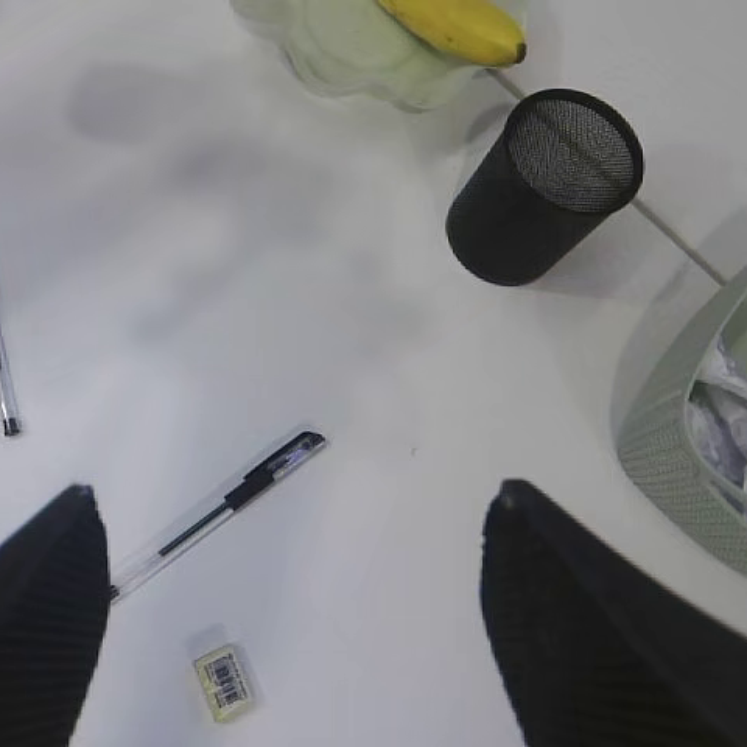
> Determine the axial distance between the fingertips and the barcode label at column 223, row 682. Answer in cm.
Along where the gripper points, the separation between its tips and the barcode label at column 223, row 682 is 19.3 cm.
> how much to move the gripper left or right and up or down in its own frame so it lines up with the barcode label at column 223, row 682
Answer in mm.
To line the gripper up with the barcode label at column 223, row 682 in its own frame, it should move 33 mm to the left and 253 mm down.
